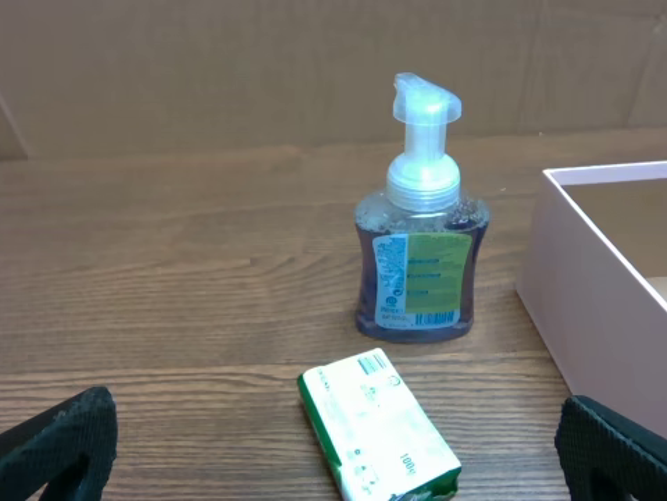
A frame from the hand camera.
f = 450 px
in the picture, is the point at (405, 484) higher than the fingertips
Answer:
No.
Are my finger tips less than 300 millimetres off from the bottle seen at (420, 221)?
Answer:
yes
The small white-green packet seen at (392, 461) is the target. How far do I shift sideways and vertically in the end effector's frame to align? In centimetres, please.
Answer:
Move the gripper 2.6 centimetres to the right and 11.4 centimetres down.
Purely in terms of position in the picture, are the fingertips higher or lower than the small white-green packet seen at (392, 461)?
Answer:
In the picture, the fingertips appear higher than the small white-green packet seen at (392, 461).
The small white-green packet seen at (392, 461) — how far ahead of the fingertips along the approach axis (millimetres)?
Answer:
About 80 millimetres.
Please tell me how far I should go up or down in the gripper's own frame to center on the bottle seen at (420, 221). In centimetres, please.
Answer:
For the arm to point straight at the bottle seen at (420, 221), its up/down shift in the gripper's own frame is 2.4 centimetres down.
